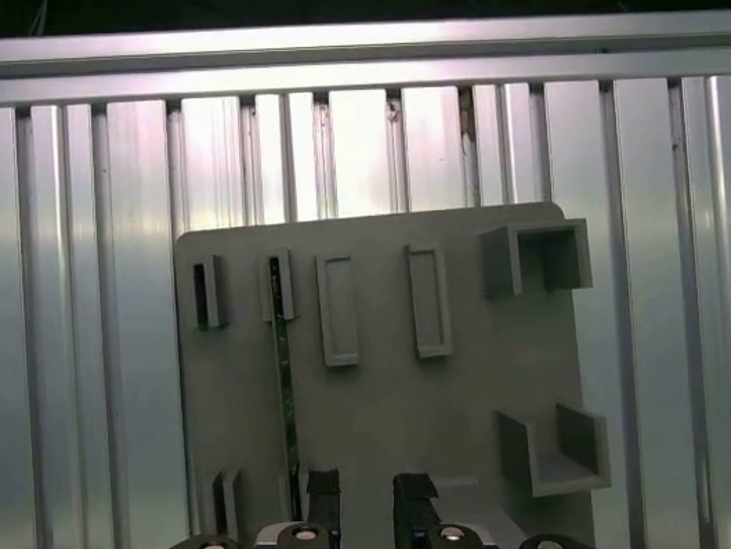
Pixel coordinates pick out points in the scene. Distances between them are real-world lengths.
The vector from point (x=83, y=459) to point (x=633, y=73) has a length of 366 millimeters.
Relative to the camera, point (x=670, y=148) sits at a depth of 316 millimeters.
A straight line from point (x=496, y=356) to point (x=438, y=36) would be 176 millimeters long.
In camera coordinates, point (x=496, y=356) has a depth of 291 millimeters.
